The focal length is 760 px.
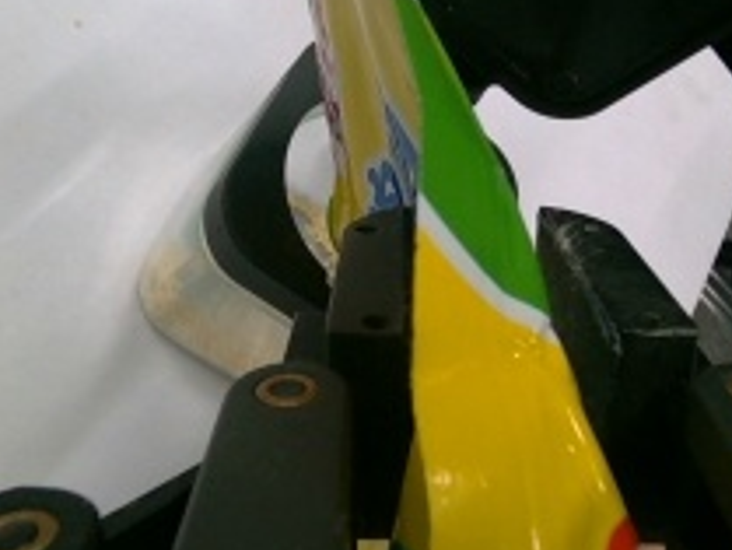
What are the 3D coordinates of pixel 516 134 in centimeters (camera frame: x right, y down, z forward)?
(6.7, -6.2, 33.5)

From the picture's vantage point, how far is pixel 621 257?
0.309 feet

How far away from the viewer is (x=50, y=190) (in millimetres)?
232

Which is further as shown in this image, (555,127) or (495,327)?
(555,127)

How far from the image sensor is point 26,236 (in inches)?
8.89

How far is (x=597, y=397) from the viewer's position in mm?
83

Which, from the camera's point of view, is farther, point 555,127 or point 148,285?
point 555,127

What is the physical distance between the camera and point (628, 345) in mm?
78

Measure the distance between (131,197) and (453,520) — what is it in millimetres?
201

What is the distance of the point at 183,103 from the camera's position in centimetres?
26.2

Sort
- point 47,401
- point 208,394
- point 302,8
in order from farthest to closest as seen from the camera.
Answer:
point 302,8, point 208,394, point 47,401

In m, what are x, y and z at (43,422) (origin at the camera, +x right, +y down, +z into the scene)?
(-0.089, 0.041, 0.215)

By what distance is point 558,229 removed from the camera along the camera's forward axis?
0.341 ft

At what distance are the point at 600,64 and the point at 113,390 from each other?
164 mm

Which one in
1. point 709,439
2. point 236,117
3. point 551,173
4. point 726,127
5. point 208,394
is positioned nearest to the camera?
point 709,439

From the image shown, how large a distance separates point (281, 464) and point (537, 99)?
0.545ft

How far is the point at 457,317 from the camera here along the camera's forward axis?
7.7 centimetres

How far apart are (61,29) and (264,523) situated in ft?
0.754

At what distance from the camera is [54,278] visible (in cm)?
22.7

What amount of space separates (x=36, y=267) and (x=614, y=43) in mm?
171

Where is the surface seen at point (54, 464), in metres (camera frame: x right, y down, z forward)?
(-0.085, 0.052, 0.213)

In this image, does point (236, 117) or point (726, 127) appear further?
point (726, 127)

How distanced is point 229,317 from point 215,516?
0.163m
